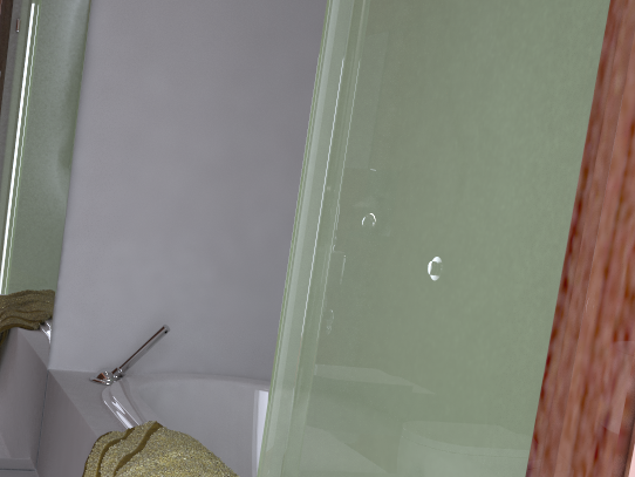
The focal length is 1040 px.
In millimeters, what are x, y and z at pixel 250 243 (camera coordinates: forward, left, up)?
(3417, 222, -16)

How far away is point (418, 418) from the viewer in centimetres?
121

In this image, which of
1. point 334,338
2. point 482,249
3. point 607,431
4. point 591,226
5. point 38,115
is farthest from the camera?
point 38,115

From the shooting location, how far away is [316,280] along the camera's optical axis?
1.53 m

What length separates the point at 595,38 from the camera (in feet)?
3.29

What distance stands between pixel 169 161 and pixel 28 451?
3.31 ft

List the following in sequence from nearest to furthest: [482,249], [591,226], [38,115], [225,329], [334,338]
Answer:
[591,226]
[482,249]
[334,338]
[38,115]
[225,329]

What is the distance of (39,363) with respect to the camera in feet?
10.4

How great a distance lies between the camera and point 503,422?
1052mm

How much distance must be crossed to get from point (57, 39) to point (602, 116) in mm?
2538

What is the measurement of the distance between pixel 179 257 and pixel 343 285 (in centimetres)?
195

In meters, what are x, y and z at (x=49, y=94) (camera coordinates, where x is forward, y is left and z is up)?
(3.11, 0.80, 0.43)

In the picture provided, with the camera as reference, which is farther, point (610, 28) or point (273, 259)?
point (273, 259)

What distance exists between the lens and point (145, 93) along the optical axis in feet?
10.6

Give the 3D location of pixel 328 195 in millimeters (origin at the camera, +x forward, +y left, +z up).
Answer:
(1527, -16, 62)

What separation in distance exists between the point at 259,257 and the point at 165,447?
49.6 inches

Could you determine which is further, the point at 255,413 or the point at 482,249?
the point at 255,413

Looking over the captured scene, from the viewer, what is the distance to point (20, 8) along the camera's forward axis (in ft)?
10.0

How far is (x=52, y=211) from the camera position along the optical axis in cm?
314

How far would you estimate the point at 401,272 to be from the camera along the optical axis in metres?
1.29

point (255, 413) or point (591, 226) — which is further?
point (255, 413)

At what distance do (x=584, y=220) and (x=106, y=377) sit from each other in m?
2.47

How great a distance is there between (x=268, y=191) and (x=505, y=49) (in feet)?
7.59
